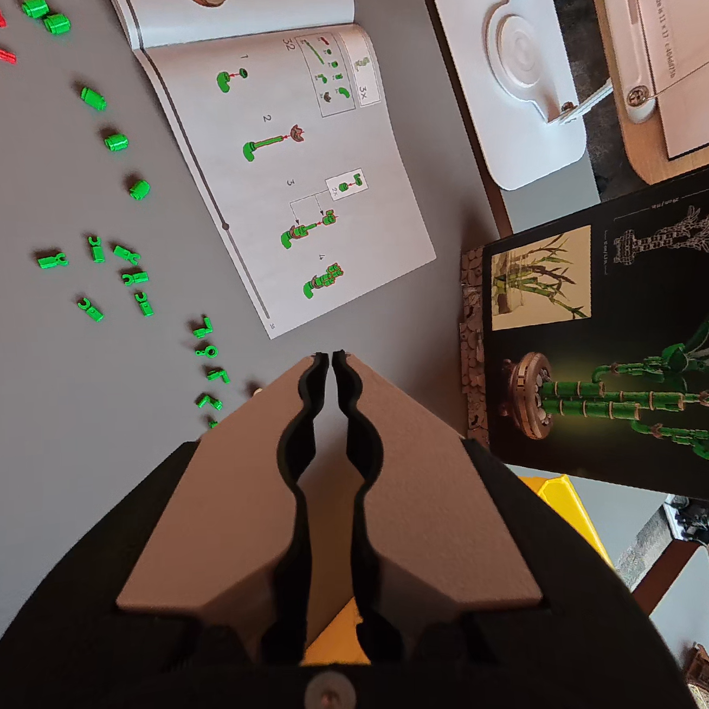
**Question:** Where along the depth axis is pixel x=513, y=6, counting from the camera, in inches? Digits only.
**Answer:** 18.0

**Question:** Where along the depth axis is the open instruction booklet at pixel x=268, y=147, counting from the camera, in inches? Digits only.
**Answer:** 12.8

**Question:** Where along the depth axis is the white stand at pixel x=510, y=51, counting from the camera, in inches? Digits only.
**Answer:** 17.6

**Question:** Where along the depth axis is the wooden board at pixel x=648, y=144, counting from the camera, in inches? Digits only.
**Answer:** 13.0

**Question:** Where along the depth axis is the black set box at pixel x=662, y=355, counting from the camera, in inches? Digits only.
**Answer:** 11.0

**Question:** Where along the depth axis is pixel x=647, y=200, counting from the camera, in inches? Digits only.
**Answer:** 11.4

